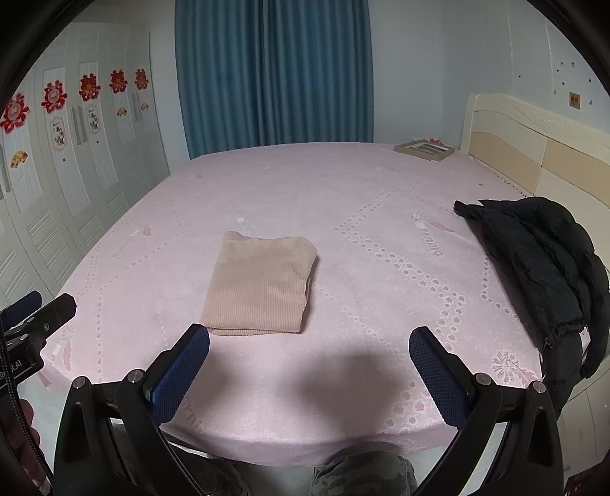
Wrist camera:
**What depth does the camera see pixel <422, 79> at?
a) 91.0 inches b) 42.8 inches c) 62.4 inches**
c) 62.4 inches

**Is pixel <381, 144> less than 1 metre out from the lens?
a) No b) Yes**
a) No

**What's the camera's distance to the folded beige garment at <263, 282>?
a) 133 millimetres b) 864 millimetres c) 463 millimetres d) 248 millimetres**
c) 463 millimetres

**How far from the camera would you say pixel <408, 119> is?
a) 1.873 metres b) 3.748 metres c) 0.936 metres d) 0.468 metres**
a) 1.873 metres

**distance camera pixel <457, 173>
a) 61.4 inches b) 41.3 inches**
b) 41.3 inches

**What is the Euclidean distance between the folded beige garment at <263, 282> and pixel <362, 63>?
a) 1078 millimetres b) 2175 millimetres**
b) 2175 millimetres

